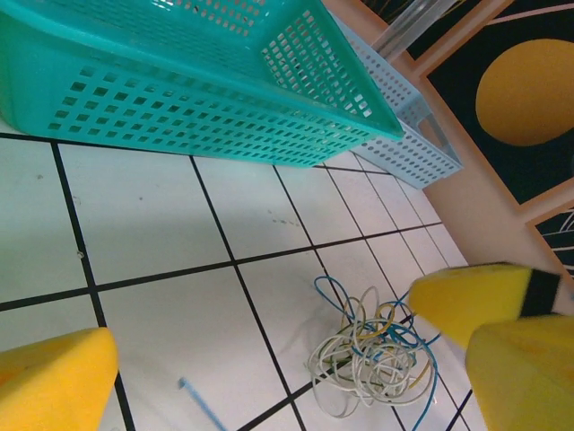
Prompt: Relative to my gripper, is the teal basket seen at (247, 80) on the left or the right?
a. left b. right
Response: a

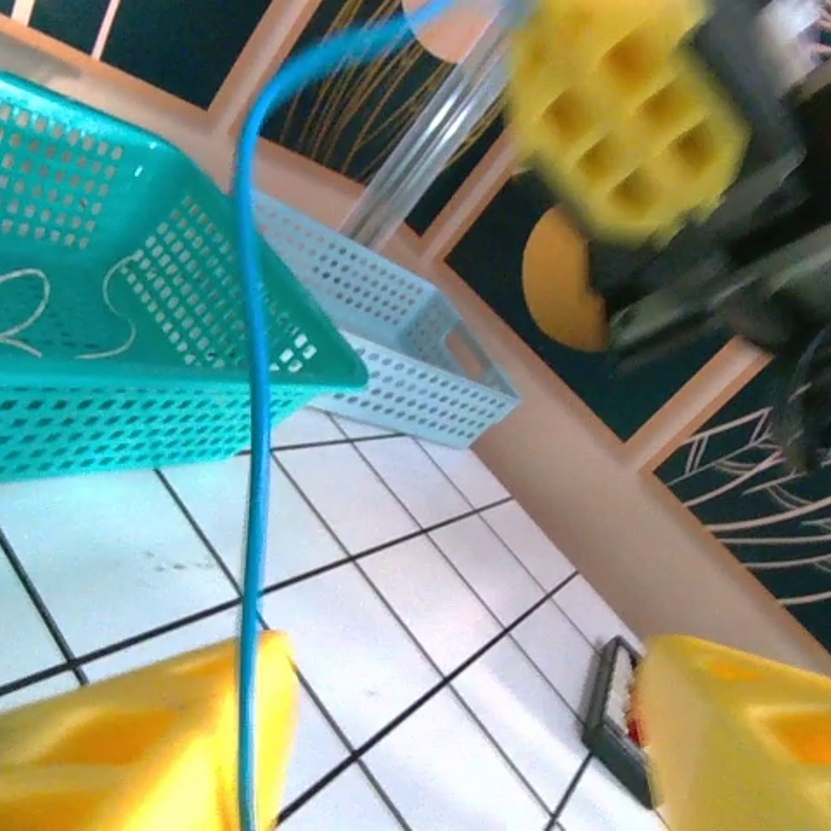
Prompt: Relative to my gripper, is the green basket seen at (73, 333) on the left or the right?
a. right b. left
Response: b

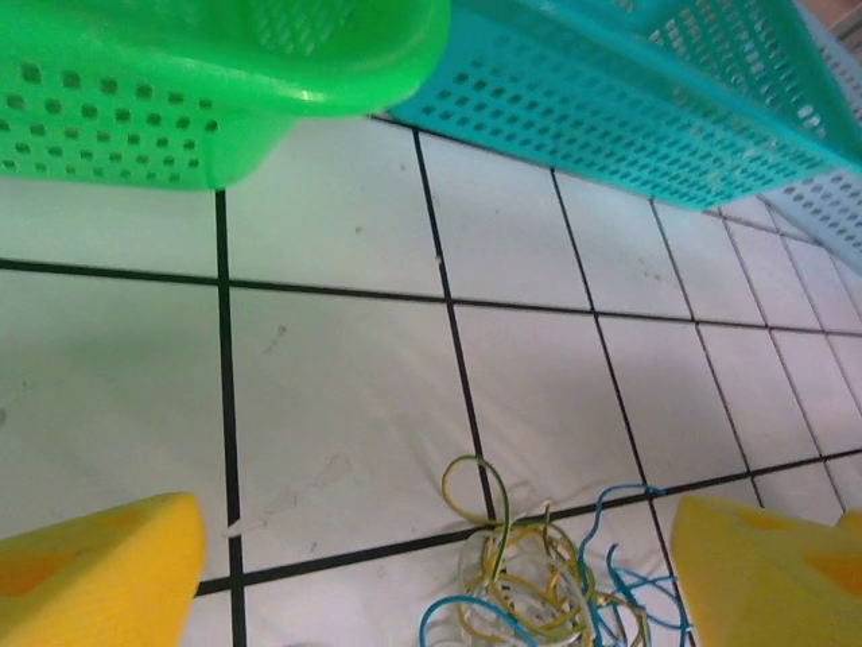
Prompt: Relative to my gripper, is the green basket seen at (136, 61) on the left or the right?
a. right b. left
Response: b

